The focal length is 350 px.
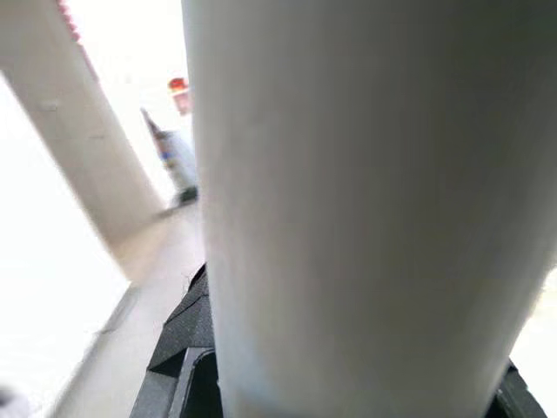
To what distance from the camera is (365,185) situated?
39 millimetres

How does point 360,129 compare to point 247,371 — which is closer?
point 360,129

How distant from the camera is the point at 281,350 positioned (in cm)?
5.1

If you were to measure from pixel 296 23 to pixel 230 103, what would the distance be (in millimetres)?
11

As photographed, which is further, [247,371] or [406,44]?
[247,371]

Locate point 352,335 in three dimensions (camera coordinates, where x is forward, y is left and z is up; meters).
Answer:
(0.047, -0.010, -0.018)

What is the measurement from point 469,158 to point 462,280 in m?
0.016

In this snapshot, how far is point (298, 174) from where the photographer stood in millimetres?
40

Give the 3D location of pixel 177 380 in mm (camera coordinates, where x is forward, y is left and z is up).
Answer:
(61, 18, -32)

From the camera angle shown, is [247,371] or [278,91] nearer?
[278,91]

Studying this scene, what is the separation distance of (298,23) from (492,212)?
0.098 ft

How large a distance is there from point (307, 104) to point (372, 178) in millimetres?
11

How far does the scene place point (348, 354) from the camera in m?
0.049

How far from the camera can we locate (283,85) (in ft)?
0.122

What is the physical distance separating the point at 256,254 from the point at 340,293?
1.2cm

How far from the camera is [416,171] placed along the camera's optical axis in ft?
0.122

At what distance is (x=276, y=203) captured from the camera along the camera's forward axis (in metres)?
0.042

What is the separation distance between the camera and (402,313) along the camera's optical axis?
0.045m

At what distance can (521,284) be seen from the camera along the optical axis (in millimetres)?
46

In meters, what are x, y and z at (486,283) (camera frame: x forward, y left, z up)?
(0.044, -0.026, -0.010)
